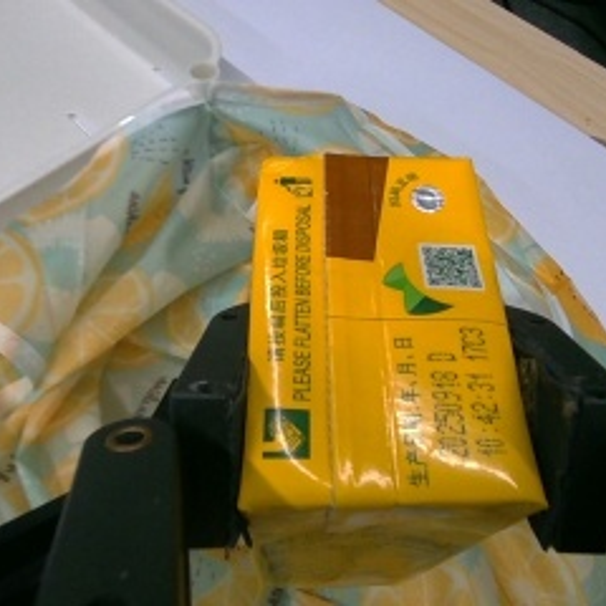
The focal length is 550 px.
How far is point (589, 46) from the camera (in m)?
1.393
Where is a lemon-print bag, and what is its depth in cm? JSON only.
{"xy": [49, 354], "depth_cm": 17.8}
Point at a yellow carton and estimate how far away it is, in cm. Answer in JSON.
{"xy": [387, 473], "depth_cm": 7.2}
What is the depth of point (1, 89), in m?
0.298
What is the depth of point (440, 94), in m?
0.318
